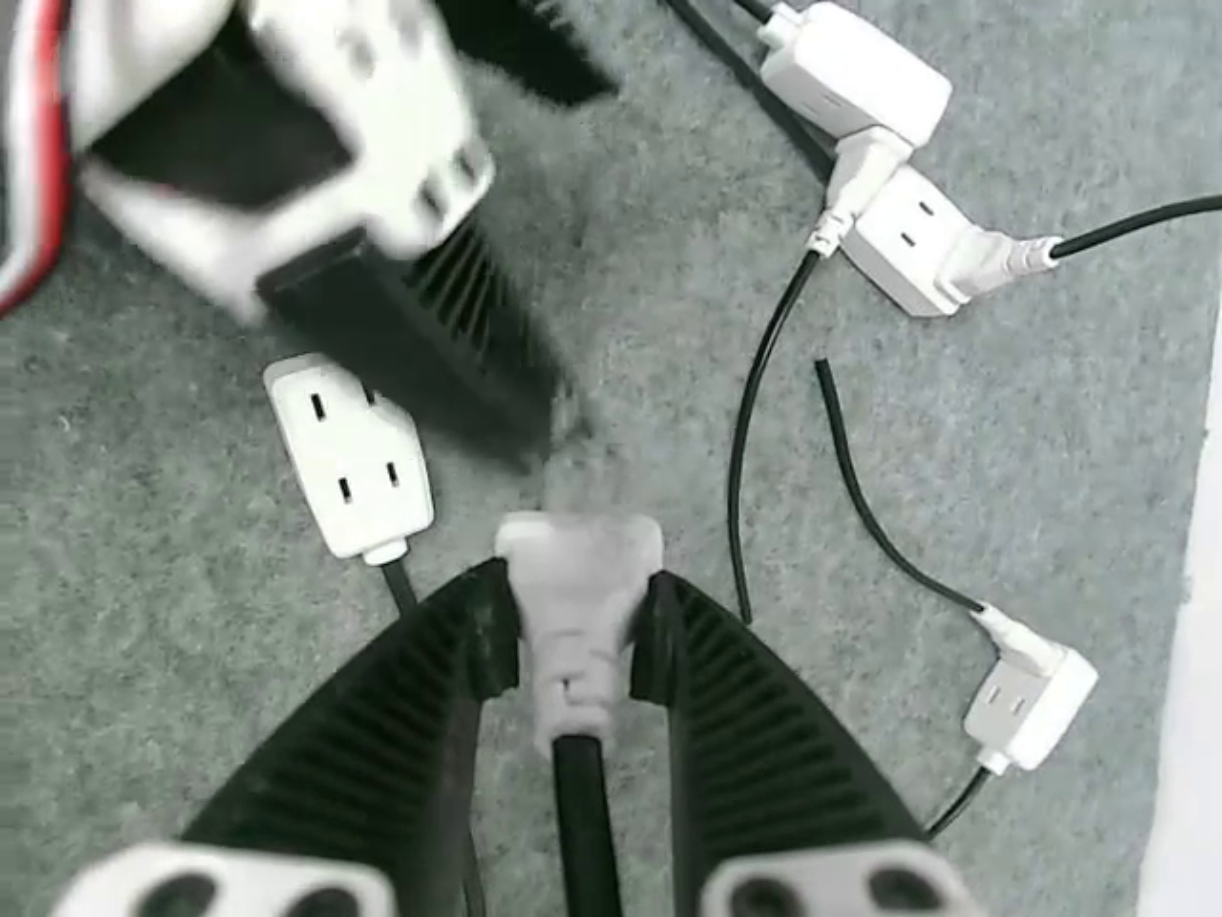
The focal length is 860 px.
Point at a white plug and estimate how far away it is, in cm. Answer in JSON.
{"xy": [1041, 679], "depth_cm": 33.7}
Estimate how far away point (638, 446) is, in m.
0.268
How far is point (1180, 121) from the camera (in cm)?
35.6
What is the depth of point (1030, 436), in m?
0.345
